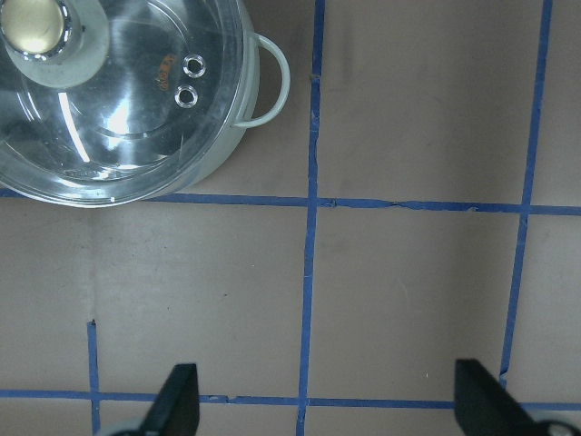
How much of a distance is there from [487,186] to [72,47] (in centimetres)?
41.2

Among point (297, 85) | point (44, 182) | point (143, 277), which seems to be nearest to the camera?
point (44, 182)

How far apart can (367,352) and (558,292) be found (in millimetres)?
231

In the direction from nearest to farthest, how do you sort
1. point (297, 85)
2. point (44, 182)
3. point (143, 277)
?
point (44, 182)
point (297, 85)
point (143, 277)

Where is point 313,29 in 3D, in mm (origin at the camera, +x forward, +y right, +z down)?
(439, 22, -196)

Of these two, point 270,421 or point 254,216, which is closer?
point 254,216

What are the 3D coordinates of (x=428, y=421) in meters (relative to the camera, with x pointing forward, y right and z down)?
(0.508, 0.163, 0.245)

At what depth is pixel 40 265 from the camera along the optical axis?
1.556 ft

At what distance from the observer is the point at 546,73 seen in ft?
1.465

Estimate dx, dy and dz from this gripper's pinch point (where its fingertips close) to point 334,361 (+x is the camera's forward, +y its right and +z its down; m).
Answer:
(0.336, 0.038, 0.111)

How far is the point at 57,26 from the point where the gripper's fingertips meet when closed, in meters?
0.248

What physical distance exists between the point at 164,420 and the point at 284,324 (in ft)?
1.260

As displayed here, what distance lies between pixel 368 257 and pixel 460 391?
0.337 metres

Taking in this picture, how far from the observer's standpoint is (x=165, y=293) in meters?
0.481

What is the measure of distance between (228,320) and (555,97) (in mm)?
434

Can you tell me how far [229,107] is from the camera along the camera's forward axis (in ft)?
1.052

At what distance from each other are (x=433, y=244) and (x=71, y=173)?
369 millimetres

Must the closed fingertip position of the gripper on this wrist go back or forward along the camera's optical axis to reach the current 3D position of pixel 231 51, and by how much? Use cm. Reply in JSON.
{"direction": "forward", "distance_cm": 15.7}

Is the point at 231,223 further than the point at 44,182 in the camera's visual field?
Yes

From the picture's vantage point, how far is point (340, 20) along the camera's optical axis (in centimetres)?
43.7

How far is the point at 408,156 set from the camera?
0.460m

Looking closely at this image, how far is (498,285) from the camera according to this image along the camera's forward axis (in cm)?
48.3

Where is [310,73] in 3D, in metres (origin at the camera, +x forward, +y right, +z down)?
(0.445, 0.020, -0.153)

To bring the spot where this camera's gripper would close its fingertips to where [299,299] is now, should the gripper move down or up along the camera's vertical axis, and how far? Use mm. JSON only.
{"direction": "down", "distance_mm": 35}

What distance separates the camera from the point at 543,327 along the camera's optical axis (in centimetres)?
49.2

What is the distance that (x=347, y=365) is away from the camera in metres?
0.496
